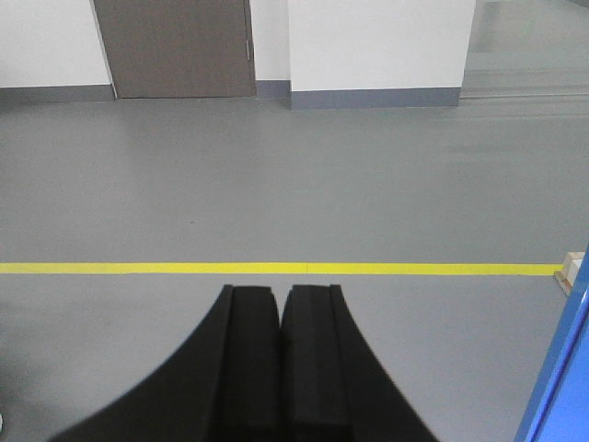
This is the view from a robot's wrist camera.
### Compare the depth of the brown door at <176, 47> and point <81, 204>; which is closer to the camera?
point <81, 204>

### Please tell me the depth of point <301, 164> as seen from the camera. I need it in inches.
82.8 in

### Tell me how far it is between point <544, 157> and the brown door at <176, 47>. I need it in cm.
212.3 cm

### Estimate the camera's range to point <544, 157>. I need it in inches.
79.7 in

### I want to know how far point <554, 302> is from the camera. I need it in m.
1.294 m

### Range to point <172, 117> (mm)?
2711 mm

